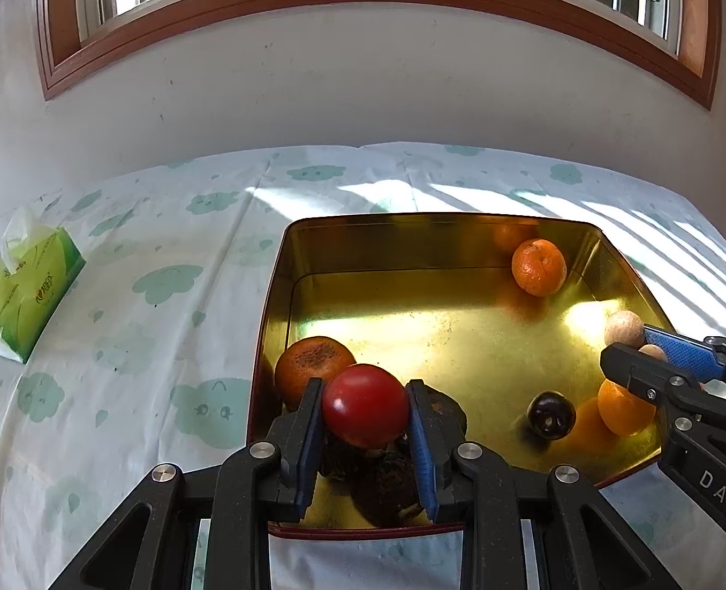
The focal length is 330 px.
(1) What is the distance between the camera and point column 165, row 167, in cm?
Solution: approximately 40.8 cm
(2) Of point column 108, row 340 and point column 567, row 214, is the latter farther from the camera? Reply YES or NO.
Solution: YES
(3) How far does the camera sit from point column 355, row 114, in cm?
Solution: approximately 50.1 cm
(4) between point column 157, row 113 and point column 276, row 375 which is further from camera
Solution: point column 157, row 113
